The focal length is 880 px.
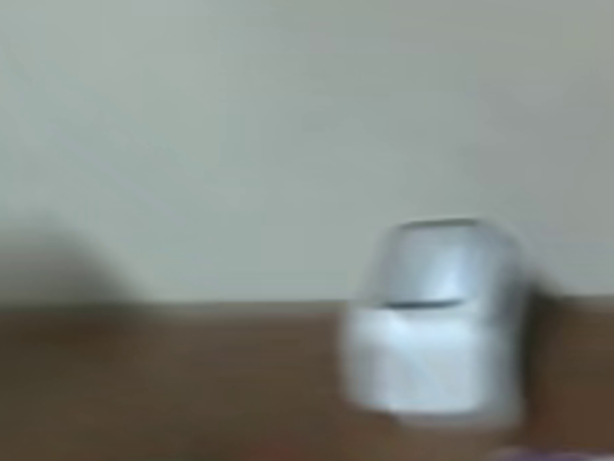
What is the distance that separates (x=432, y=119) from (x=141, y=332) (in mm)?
322

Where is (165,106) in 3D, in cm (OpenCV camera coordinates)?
(-11.6, -10.5, 74.0)

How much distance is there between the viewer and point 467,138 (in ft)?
2.058

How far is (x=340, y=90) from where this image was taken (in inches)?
25.98

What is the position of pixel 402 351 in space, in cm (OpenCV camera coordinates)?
(5.8, 7.2, 52.5)

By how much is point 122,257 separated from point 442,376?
1.315 feet

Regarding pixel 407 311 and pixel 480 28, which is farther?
pixel 480 28

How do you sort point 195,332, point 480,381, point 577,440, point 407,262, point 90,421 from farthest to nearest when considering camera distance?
point 195,332, point 90,421, point 407,262, point 480,381, point 577,440

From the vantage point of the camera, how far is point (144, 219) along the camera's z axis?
2.615 feet

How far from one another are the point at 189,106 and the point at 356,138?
0.151m

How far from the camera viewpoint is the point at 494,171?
2.055 ft

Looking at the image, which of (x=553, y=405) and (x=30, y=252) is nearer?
(x=553, y=405)

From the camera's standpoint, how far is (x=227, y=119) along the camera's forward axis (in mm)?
716

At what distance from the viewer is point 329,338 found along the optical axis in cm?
67.2

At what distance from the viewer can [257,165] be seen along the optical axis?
0.720 m

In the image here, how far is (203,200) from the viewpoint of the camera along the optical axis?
2.489 ft

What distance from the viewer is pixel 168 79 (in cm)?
72.9

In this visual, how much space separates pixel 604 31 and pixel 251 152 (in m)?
0.296

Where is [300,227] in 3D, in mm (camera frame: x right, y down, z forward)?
(-4, -3, 722)

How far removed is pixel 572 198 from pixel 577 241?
1.30 inches

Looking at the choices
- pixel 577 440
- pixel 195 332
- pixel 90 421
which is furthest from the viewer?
pixel 195 332

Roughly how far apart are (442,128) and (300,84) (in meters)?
0.118

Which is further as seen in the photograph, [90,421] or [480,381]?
[90,421]
